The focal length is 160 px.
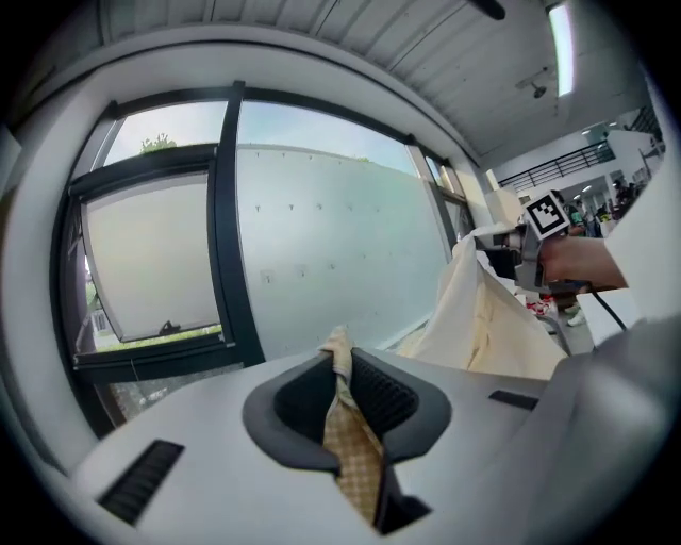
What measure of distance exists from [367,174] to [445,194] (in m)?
1.095

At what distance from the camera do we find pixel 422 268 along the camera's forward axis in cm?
111.5

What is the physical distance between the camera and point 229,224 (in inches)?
18.92

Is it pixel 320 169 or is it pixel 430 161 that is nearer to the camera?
pixel 320 169

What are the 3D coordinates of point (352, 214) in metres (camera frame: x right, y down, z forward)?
(0.068, -0.319, 0.872)

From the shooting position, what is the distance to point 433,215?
4.402 feet

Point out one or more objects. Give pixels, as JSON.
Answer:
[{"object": "garment", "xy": [484, 319]}, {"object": "cream cloth", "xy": [346, 427]}]

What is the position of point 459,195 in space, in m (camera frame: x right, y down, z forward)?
(1.573, -1.009, 1.731)

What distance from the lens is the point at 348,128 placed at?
1023mm

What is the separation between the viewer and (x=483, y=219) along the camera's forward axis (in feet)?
5.412

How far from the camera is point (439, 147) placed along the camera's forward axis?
5.076 ft

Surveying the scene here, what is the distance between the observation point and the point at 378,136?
119.6 centimetres

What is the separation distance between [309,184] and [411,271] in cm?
83.6

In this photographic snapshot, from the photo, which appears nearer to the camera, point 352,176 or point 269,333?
point 269,333

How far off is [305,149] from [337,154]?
217mm

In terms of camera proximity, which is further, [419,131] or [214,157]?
[419,131]

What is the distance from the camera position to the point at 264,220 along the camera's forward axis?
64.0 cm

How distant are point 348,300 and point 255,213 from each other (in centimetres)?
58.6
